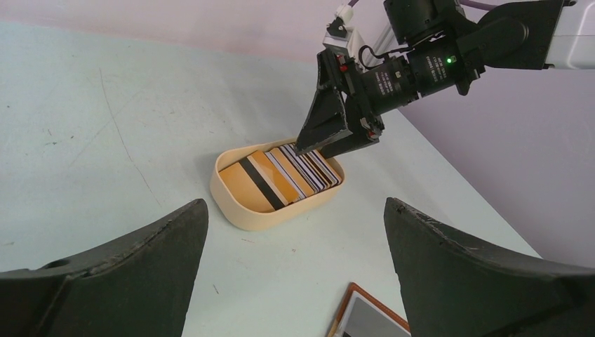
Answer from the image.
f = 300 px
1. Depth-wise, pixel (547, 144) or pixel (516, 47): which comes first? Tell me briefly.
Pixel (516, 47), I think.
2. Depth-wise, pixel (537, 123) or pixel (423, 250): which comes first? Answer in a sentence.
The closer one is pixel (423, 250).
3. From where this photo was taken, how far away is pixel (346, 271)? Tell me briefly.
Roughly 378mm.
